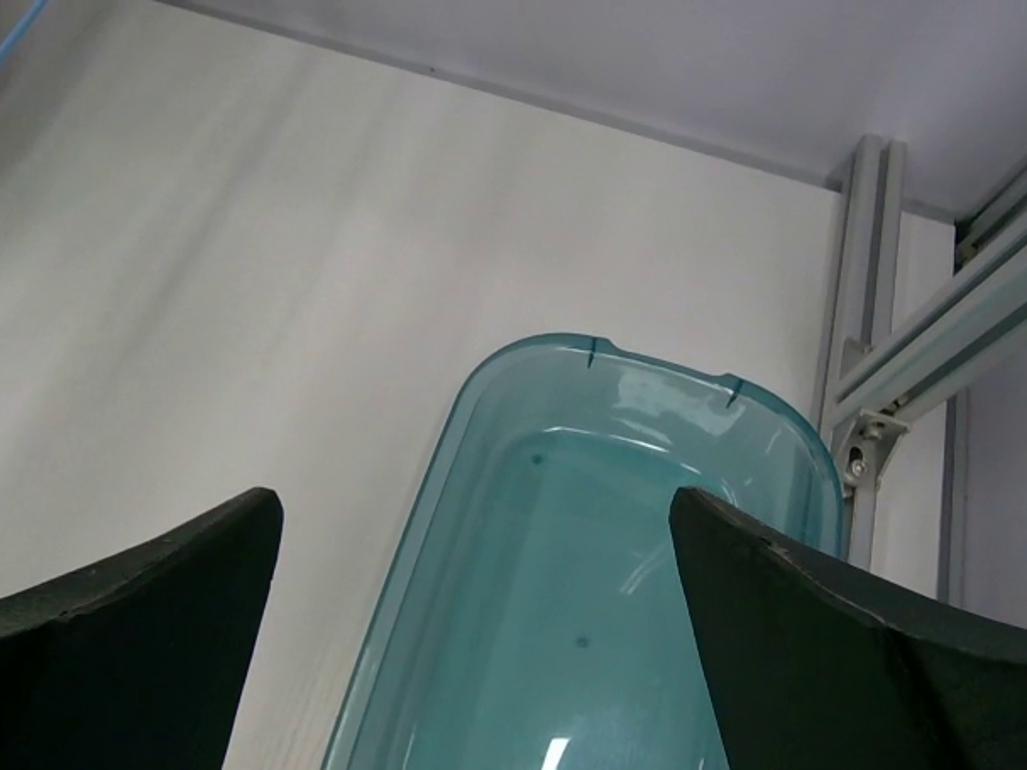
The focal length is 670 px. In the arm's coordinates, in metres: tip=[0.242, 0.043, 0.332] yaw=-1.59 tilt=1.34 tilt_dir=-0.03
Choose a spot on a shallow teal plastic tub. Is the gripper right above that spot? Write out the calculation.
Shallow teal plastic tub: pixel (530, 681)
Going straight down, the gripper lands at: (459, 660)
Gap right in the picture ≈ 0.047 m
Gap up in the picture ≈ -0.012 m
Picture right, in the arm's axes = (cos(yaw), sin(yaw)) = (cos(-1.59), sin(-1.59)) = (-0.019, -1.000)
Picture up, in the arm's axes = (-sin(yaw), cos(yaw)) = (1.000, -0.019)
Move = gap right × picture right + gap up × picture up = 0.047 × (-0.019, -1.000) + (-0.012) × (1.000, -0.019) = (-0.013, -0.047) m
Target = tip + move = (0.242, 0.043) + (-0.013, -0.047) = (0.229, -0.004) m
Distance to move = √((-0.013)² + (-0.047)²) = 0.049 m
Lined up (within 0.02 m)? 0.049 ≥ 0.02, so no
